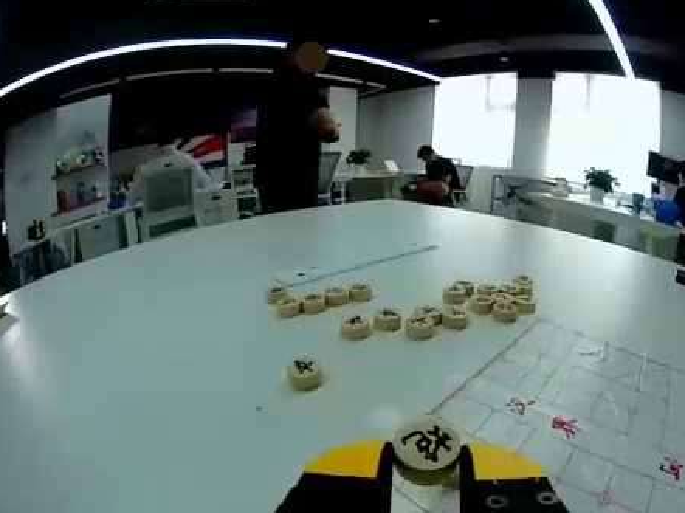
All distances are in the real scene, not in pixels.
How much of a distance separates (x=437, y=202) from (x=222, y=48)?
3762 mm

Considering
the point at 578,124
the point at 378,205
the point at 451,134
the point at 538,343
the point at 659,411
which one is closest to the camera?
the point at 659,411

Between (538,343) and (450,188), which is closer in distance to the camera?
(538,343)

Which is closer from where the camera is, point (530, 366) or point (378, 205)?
point (530, 366)

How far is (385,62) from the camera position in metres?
4.50

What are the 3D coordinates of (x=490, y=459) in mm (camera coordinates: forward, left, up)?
(81, -44, -64)

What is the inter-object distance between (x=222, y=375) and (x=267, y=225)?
629 mm

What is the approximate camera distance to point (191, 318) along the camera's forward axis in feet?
1.13

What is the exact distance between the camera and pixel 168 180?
6.984 feet

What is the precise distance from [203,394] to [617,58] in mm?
5067

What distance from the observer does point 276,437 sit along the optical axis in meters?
0.18

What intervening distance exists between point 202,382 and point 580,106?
516.3 cm

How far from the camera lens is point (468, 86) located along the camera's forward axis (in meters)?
4.83

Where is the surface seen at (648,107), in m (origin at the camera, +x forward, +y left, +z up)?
(2.547, -3.788, 2.217)

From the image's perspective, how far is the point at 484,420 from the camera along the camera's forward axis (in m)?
0.17

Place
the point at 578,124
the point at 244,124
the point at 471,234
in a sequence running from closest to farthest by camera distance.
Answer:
the point at 471,234
the point at 244,124
the point at 578,124

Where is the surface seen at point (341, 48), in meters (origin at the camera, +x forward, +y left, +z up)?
(4.007, 0.182, 2.961)

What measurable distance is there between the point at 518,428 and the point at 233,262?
0.49m

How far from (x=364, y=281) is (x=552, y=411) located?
289 mm

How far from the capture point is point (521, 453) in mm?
142

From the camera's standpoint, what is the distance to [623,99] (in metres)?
2.83

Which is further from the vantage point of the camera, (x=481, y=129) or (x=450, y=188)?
(x=481, y=129)

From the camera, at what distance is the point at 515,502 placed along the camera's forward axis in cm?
5.5
